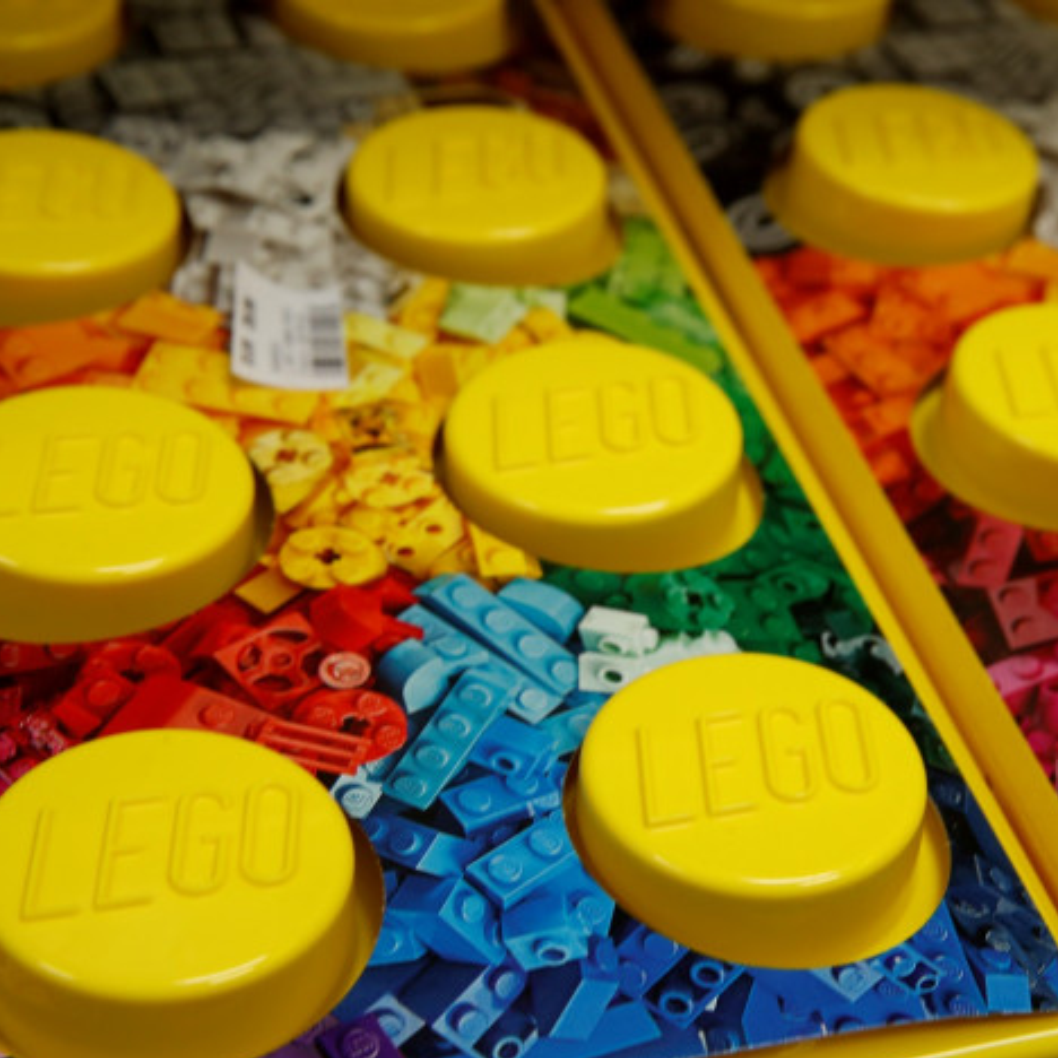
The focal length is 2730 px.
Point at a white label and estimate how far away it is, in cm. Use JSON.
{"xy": [288, 335], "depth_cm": 50.8}
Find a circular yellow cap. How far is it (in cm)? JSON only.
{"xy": [159, 907], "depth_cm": 39.6}
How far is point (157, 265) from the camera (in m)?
0.519
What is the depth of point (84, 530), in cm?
45.0
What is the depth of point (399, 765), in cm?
43.0
